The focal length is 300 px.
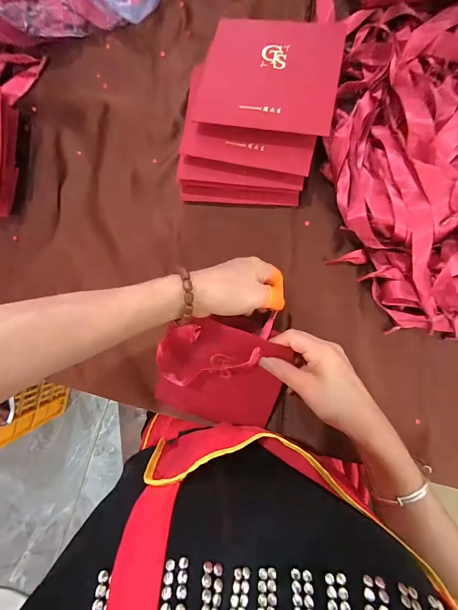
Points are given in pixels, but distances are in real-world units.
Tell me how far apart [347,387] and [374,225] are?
0.164m

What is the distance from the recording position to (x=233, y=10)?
365mm

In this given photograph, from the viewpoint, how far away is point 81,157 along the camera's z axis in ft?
1.264

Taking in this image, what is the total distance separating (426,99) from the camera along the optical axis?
298 mm

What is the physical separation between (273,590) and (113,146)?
1.479 feet

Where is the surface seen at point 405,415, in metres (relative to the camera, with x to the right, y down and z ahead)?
(0.203, 0.127, 0.346)

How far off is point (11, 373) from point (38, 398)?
2.597 ft

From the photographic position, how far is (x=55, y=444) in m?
1.006

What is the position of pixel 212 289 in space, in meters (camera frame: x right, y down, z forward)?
(-0.014, -0.013, 0.252)

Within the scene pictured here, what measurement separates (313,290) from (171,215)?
7.70 inches

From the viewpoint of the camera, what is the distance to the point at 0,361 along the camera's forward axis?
7.28 inches

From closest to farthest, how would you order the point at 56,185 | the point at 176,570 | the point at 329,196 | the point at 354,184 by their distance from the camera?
the point at 176,570 → the point at 354,184 → the point at 329,196 → the point at 56,185

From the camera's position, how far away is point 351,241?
35.0 cm

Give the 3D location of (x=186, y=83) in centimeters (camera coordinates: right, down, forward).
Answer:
(-5.2, -27.2, 36.9)

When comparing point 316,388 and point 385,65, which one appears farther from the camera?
point 385,65

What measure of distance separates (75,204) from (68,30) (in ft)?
0.695

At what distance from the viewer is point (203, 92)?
320 millimetres

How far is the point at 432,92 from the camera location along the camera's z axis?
0.972ft

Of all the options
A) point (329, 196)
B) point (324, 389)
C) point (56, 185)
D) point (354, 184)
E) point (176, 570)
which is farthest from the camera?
point (56, 185)

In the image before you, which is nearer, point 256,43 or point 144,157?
point 256,43

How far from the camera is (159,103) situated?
0.376m

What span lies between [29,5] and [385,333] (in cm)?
56.1

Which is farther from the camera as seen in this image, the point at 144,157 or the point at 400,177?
the point at 144,157
